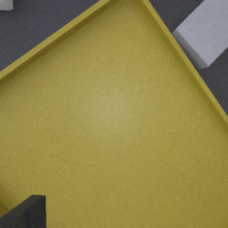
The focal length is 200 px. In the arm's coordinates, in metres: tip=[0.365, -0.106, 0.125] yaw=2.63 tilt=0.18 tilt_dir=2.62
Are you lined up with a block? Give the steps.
Block: pixel (215, 28)
Spot straight below the gripper: (127, 165)
Gap right in the picture ≈ 0.071 m
Gap up in the picture ≈ 0.125 m
Picture right, in the arm's axes = (cos(yaw), sin(yaw)) = (cos(2.63), sin(2.63)) = (-0.872, 0.490)
Picture up, in the arm's axes = (-sin(yaw), cos(yaw)) = (-0.490, -0.872)
Move = gap right × picture right + gap up × picture up = 0.071 × (-0.872, 0.490) + 0.125 × (-0.490, -0.872) = (-0.123, -0.074) m
Target = tip + move = (0.365, -0.106) + (-0.123, -0.074) = (0.242, -0.180) m
Distance to move = √((-0.123)² + (-0.074)²) = 0.144 m
Lined up (within 0.02 m)? 0.144 ≥ 0.02, so no
